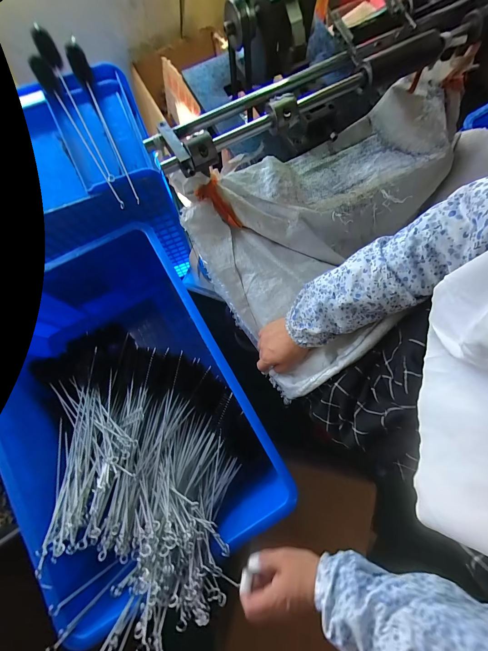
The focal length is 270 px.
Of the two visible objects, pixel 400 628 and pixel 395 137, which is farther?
pixel 395 137

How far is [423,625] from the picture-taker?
0.827 ft

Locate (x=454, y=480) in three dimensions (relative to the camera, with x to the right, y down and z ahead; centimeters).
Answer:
(12.9, 9.6, 16.4)

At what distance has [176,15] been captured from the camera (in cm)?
88.0

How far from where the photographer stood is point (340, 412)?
39.7 centimetres

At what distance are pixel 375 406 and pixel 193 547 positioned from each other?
330mm

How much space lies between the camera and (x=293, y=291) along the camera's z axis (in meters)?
0.43

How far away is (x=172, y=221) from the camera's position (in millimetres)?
664

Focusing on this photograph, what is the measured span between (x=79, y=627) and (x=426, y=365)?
0.62 metres

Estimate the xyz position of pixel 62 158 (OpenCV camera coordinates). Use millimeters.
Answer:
(-342, -313, 500)

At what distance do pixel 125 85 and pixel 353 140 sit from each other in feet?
1.51

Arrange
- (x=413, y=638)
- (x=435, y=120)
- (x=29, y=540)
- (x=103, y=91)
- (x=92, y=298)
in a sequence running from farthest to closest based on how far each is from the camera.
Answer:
(x=92, y=298), (x=103, y=91), (x=435, y=120), (x=29, y=540), (x=413, y=638)

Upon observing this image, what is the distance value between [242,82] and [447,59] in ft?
1.13

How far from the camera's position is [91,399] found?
55.6 cm

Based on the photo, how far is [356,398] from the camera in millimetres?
388

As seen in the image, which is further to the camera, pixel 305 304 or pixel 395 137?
pixel 395 137

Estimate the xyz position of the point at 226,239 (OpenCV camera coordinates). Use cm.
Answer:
(-2.9, -14.5, 44.7)

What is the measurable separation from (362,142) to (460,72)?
18.4 centimetres

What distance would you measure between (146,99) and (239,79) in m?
0.51

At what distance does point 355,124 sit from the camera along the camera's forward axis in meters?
0.47

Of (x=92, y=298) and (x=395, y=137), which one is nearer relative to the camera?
(x=395, y=137)

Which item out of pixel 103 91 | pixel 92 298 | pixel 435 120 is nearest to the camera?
pixel 435 120

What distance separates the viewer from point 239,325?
20.51 inches
